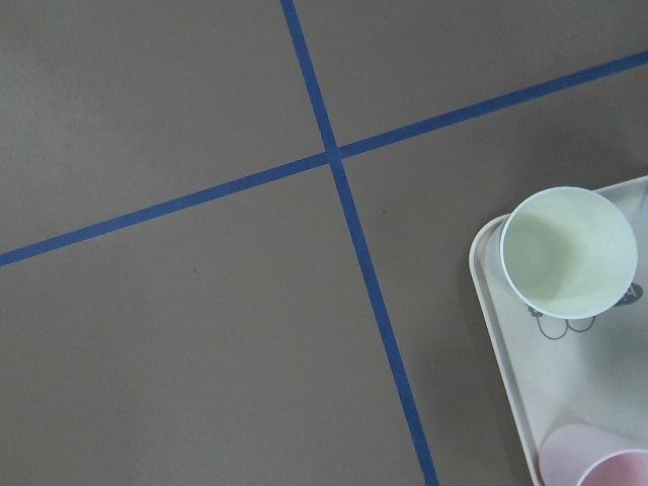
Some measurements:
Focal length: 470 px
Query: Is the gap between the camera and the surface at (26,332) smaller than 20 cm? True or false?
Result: false
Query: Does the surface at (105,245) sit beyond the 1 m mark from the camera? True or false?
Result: false
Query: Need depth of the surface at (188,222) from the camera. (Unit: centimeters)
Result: Looks like 38.4 cm.
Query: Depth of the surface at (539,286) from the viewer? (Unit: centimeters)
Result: About 35.1 cm from the camera.
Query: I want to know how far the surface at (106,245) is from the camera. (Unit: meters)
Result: It's roughly 0.390 m from the lens.
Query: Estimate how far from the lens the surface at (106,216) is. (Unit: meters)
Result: 0.391 m, roughly.
